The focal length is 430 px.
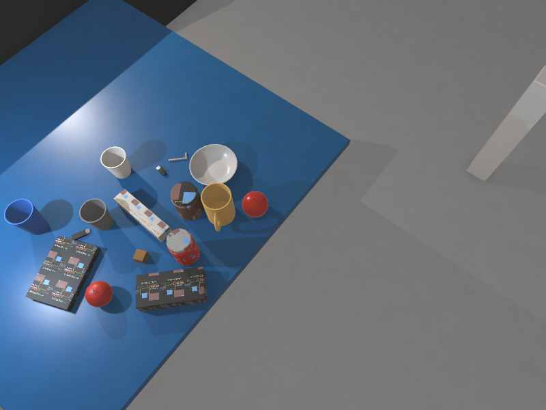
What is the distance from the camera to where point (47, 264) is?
1190 mm

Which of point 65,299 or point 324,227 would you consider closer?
point 65,299

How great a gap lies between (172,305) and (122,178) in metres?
0.445

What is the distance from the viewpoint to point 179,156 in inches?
53.48

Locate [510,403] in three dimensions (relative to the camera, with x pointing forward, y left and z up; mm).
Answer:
(1752, -976, -813)

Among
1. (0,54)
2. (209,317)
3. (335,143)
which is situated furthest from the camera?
(209,317)

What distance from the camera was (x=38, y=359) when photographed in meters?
1.104

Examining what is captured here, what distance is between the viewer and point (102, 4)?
1668mm

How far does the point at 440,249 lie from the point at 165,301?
56.05 inches

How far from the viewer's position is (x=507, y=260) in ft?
6.601

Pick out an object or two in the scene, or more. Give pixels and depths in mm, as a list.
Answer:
- jar (187, 200): 1168 mm
- box (142, 215): 1229 mm

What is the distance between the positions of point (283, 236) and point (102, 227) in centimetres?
102.5

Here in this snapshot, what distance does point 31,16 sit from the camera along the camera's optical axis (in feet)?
5.037

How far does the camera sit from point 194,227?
125.2 centimetres

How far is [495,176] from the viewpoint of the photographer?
220.4cm

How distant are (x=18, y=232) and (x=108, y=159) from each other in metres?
0.334

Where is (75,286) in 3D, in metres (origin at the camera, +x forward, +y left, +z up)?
(1.161, 0.537, -0.222)

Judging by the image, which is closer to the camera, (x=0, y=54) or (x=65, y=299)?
(x=65, y=299)
